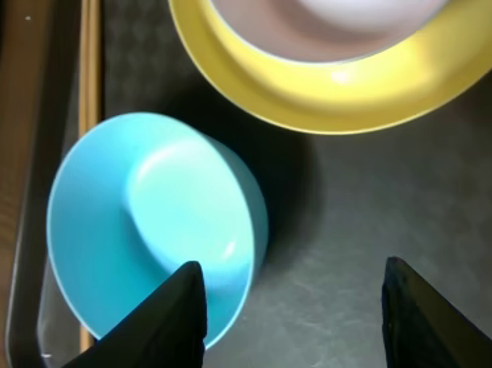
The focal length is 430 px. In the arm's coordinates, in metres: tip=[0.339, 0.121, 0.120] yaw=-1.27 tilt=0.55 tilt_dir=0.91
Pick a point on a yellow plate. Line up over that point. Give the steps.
Yellow plate: at (361, 95)
Where the gripper would land: (370, 215)
Gap right in the picture ≈ -0.004 m
Gap up in the picture ≈ 0.059 m
Picture right, in the arm's axes = (cos(yaw), sin(yaw)) = (cos(-1.27), sin(-1.27)) = (0.296, -0.955)
Picture up, in the arm's axes = (-sin(yaw), cos(yaw)) = (0.955, 0.296)
Move = gap right × picture right + gap up × picture up = -0.004 × (0.296, -0.955) + 0.059 × (0.955, 0.296) = (0.055, 0.021) m
New position = tip + move = (0.339, 0.121) + (0.055, 0.021) = (0.394, 0.142) m
Length of the move = √(0.055² + 0.021²) = 0.059 m
Already lined up (within 0.02 m)? 0.059 ≥ 0.02, so no
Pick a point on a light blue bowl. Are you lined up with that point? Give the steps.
Light blue bowl: at (158, 207)
Where the gripper would land: (370, 215)
Gap right in the picture ≈ -0.124 m
Gap up in the picture ≈ -0.002 m
Picture right, in the arm's axes = (cos(yaw), sin(yaw)) = (cos(-1.27), sin(-1.27)) = (0.296, -0.955)
Picture up, in the arm's axes = (-sin(yaw), cos(yaw)) = (0.955, 0.296)
Move = gap right × picture right + gap up × picture up = -0.124 × (0.296, -0.955) + (-0.002) × (0.955, 0.296) = (-0.039, 0.118) m
New position = tip + move = (0.339, 0.121) + (-0.039, 0.118) = (0.300, 0.239) m
Length of the move = √((-0.039)² + 0.118²) = 0.124 m
Lined up (within 0.02 m)? 0.124 ≥ 0.02, so no
